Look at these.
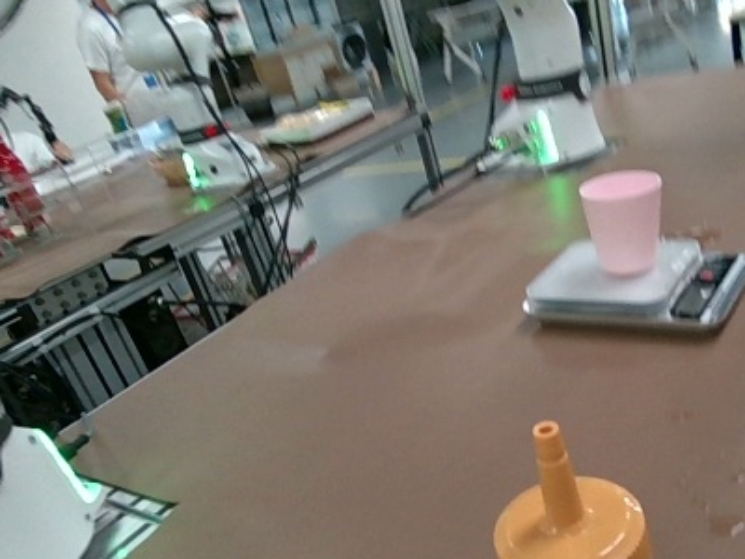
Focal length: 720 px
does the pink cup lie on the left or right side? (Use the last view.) right
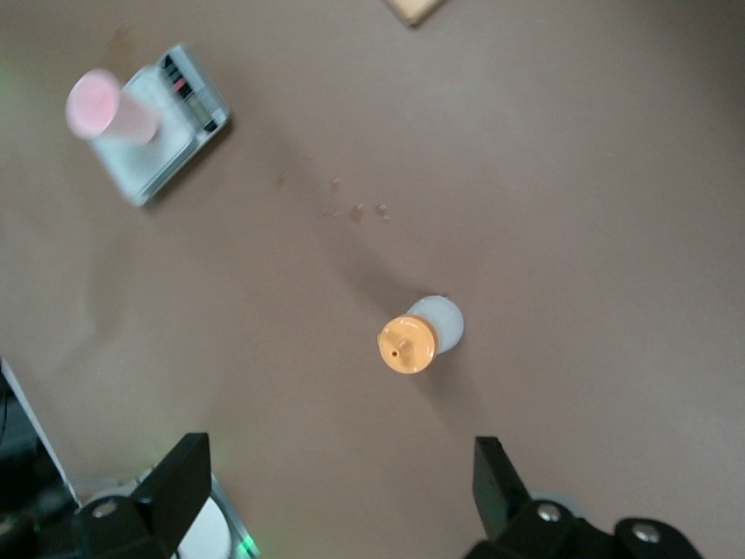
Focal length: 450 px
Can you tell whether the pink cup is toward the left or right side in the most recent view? left
